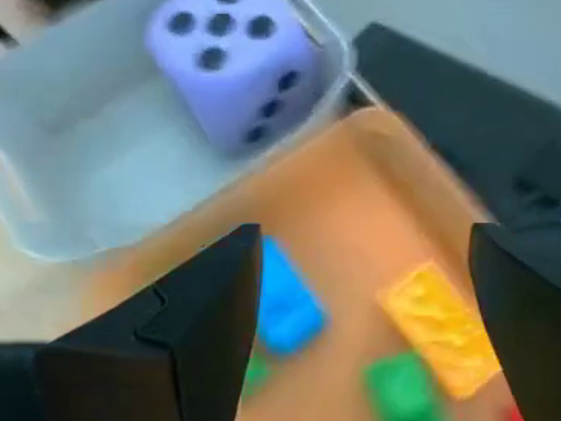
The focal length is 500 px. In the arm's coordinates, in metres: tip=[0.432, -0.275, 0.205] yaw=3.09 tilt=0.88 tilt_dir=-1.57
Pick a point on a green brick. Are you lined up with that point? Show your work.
Green brick: pixel (398, 380)
Where the gripper would land, going straight down: (358, 362)
Gap right in the image ~ 0.020 m
Gap up in the image ~ -0.012 m
Image right, in the arm's axes = (cos(yaw), sin(yaw)) = (cos(3.09), sin(3.09)) = (-0.999, 0.052)
Image up, in the arm's axes = (-sin(yaw), cos(yaw)) = (-0.052, -0.999)
Move = gap right * image right + gap up * image up = 0.020 * (-0.999, 0.052) + (-0.012) * (-0.052, -0.999) = (-0.019, 0.013) m
Target = tip + move = (0.432, -0.275) + (-0.019, 0.013) = (0.413, -0.262) m
Distance to move = sqrt((-0.019)**2 + 0.013**2) = 0.023 m
Lined up (within 0.02 m)? 0.023 >= 0.02, so no
